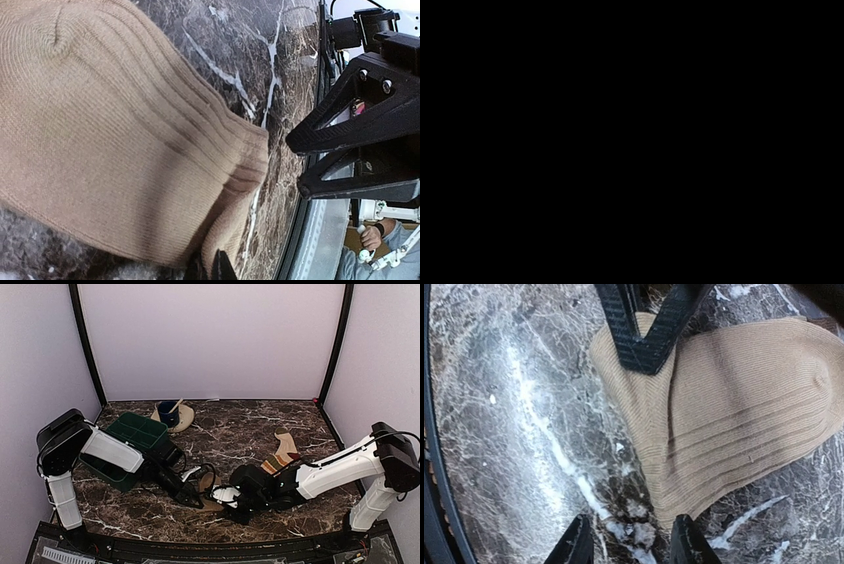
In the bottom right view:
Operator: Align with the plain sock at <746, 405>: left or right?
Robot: Right, no doubt.
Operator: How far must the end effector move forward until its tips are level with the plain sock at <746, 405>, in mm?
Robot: 58 millimeters.
